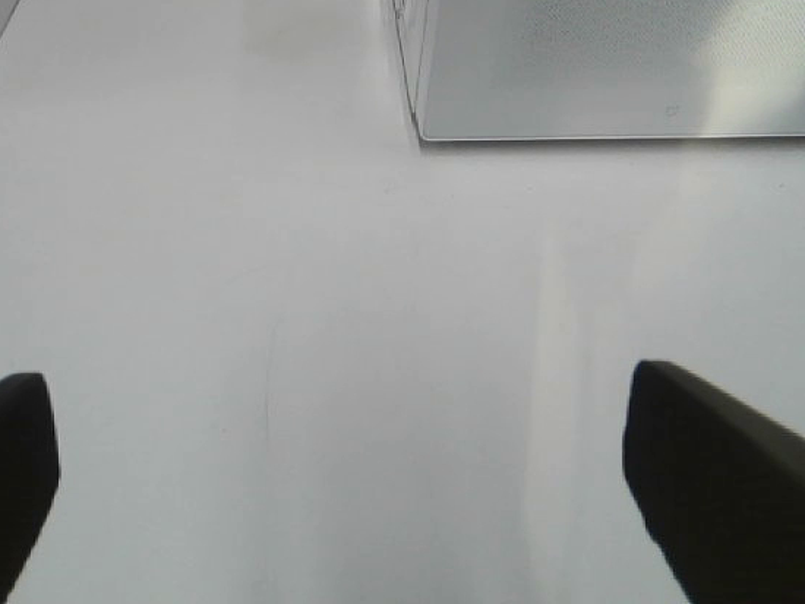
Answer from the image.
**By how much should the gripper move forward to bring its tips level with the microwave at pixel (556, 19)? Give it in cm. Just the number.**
36.2

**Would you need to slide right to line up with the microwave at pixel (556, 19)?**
Yes

